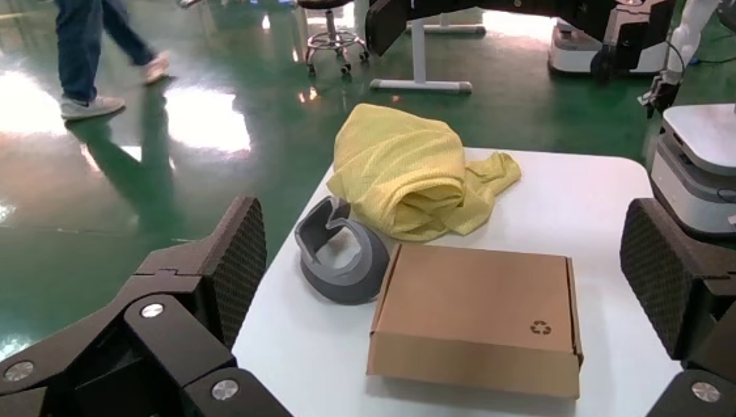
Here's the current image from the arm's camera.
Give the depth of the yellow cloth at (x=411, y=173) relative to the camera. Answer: Estimated at 93.6 centimeters.
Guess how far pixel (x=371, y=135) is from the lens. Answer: It's roughly 102.7 centimeters from the lens.
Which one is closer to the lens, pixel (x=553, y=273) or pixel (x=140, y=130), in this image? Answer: Pixel (x=553, y=273) is in front.
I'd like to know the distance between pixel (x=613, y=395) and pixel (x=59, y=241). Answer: It's about 226.6 centimeters.
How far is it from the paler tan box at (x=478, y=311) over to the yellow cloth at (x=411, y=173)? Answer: The distance is about 32.1 centimeters.
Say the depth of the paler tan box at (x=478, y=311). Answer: Maybe 67.7 centimeters.
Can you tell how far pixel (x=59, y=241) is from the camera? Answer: Maybe 233.3 centimeters.
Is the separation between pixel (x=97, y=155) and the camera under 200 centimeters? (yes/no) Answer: no
